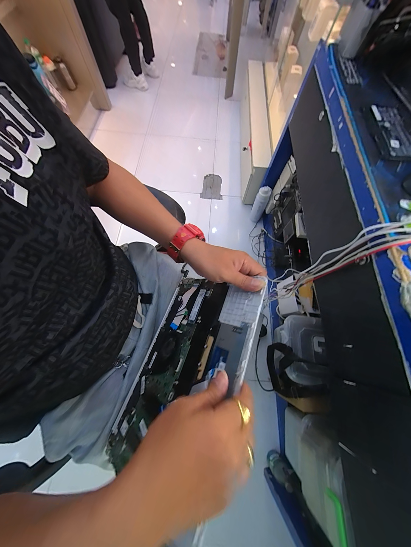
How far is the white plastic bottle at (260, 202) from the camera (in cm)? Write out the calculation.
Edges: (267, 186), (252, 222)
Real size ≈ 25.7 cm
Apparent size = √((267 - 252)² + (222 - 186)²) = 39 px
Focal length ≈ 180 px
Distance = focal length · real size / apparent size = 180 · 25.7 / 39 = 118.6 cm
